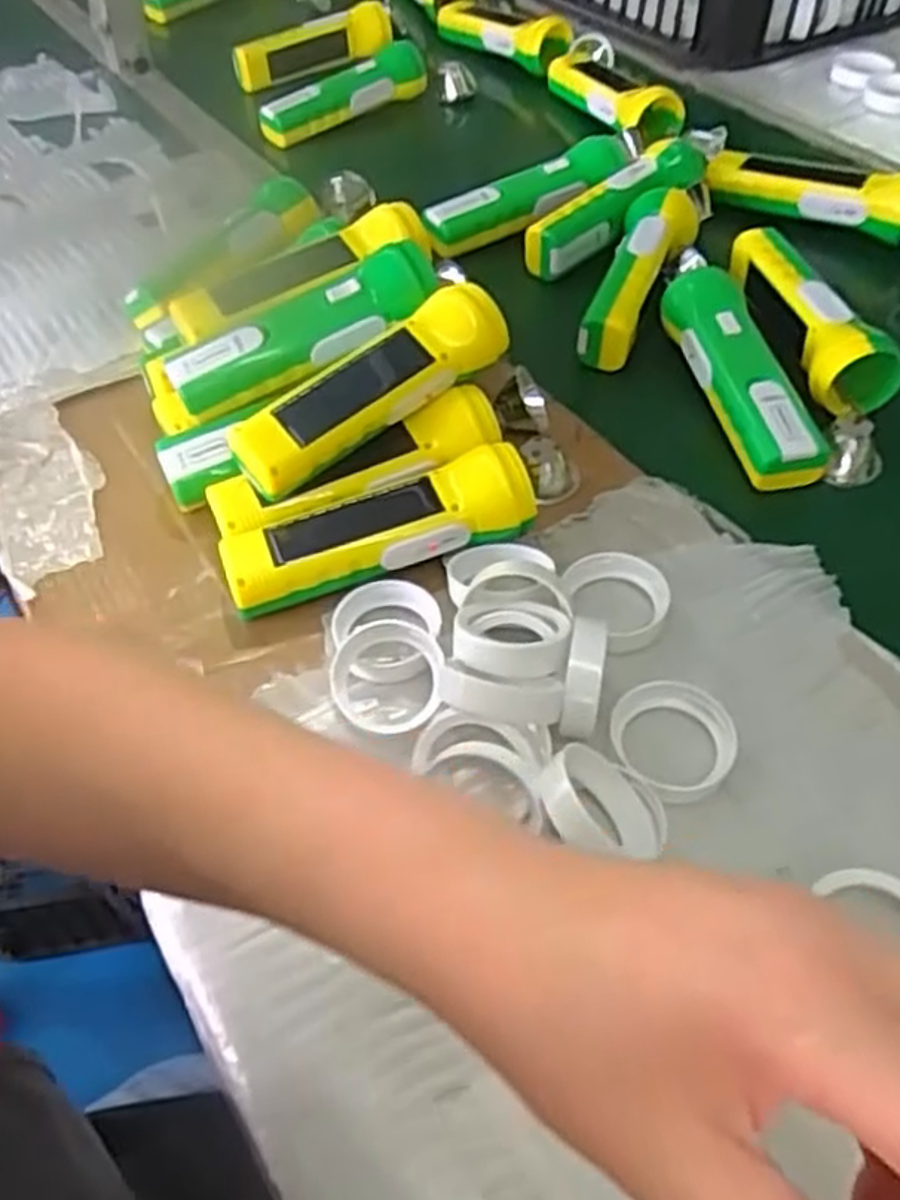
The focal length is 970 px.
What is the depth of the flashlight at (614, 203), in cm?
73.7
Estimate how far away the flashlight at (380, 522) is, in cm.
50.8
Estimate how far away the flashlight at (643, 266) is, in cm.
66.8
